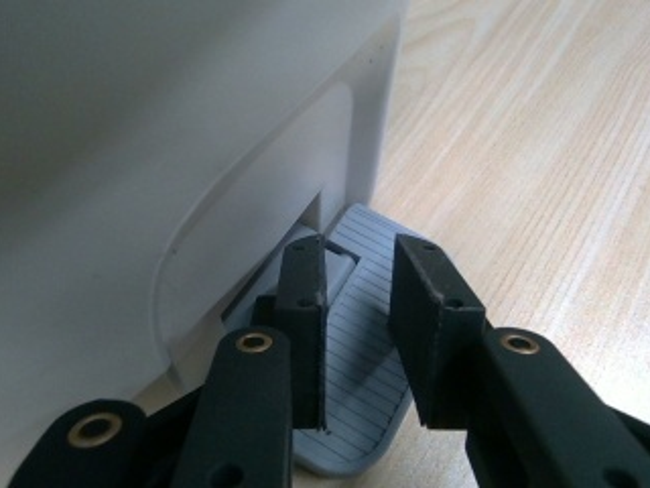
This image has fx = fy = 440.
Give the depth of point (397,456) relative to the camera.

97 millimeters.

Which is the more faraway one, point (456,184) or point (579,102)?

Point (579,102).

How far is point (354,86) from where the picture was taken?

79 millimeters.

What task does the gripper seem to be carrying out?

It seems to be reaching for a foot pedal, perhaps to press it and open a bin.

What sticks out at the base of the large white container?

A ribbed pedal sticks out at the base of the white container.

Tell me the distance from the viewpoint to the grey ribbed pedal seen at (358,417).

88 millimeters.

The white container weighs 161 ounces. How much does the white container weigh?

161 ounces

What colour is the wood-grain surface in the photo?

Light brown

